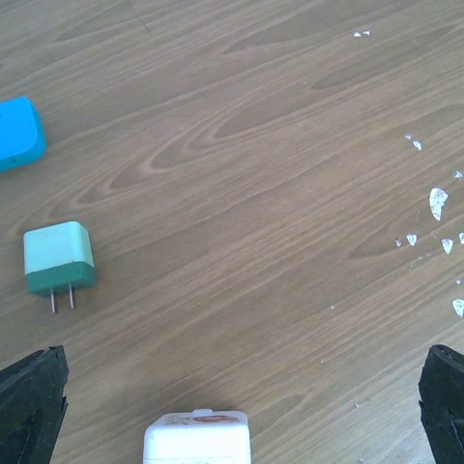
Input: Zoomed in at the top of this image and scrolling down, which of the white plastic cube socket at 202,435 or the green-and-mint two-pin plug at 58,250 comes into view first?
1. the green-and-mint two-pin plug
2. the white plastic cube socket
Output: 1
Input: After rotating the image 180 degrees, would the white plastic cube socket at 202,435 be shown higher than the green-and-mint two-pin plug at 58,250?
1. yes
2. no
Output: 1
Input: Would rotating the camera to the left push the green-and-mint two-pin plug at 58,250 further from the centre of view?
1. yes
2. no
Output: 2
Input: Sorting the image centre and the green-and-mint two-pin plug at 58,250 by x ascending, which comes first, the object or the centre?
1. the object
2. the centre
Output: 1
